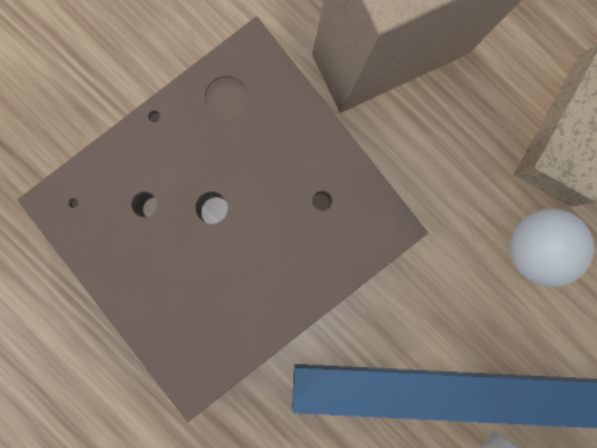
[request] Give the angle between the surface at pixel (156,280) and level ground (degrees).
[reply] about 0°
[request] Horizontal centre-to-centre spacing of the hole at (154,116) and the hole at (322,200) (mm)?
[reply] about 99 millimetres
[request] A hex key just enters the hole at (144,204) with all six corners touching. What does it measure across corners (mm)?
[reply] about 14 millimetres
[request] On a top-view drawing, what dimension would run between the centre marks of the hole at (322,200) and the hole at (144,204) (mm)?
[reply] about 93 millimetres
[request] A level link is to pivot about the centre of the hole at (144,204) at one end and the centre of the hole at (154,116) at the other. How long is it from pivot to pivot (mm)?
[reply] about 47 millimetres
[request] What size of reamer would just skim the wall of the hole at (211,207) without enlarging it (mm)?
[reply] about 17 millimetres
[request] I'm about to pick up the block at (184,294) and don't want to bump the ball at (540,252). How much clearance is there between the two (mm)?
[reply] about 50 millimetres
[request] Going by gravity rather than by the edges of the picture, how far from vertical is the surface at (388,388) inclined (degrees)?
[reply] about 90°
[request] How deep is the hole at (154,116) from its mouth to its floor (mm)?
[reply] about 8 millimetres
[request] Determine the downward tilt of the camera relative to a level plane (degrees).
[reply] about 86°
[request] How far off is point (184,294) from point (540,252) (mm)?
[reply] about 187 millimetres
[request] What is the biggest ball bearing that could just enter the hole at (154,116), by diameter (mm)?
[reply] about 6 millimetres
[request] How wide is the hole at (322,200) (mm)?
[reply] about 11 millimetres
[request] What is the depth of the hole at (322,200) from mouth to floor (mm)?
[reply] about 20 millimetres
